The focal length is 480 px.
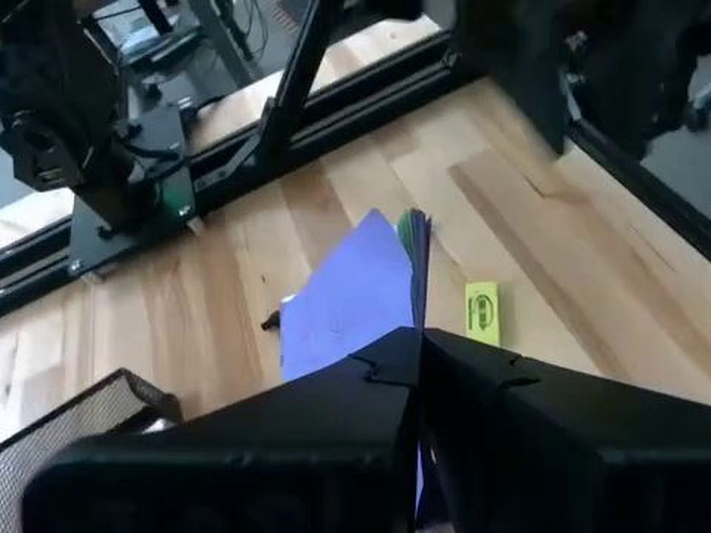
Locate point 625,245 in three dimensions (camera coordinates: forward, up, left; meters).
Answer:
(0.296, 0.014, -0.173)

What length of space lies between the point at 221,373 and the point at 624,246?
28.5cm

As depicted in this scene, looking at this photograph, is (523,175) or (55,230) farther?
(55,230)

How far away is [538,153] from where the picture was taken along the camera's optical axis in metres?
0.367

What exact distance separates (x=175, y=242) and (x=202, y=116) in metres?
0.190

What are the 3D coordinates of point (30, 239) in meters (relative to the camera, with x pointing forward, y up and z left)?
(0.504, 0.028, 0.331)

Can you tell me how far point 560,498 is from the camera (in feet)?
0.148

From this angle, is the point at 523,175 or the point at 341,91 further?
the point at 341,91

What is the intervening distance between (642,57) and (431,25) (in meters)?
0.354

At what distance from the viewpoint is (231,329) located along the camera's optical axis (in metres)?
0.366

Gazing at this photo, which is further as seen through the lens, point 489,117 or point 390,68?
point 390,68

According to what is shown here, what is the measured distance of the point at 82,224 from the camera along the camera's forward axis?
46.8 centimetres

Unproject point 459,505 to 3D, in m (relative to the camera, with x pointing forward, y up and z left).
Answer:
(0.076, -0.038, -0.017)

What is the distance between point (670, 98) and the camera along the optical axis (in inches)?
7.41

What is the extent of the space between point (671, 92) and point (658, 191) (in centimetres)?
14.6

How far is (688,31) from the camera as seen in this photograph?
173 mm

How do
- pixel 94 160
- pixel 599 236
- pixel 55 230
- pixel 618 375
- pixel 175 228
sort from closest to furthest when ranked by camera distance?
pixel 618 375 → pixel 599 236 → pixel 94 160 → pixel 175 228 → pixel 55 230

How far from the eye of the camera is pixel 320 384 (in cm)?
6.3

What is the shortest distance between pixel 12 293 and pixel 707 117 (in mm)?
1684

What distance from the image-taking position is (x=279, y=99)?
1.344 ft

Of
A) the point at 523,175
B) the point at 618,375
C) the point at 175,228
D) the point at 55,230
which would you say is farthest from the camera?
the point at 55,230

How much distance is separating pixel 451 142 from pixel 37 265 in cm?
41.0

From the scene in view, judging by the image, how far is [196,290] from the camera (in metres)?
0.404
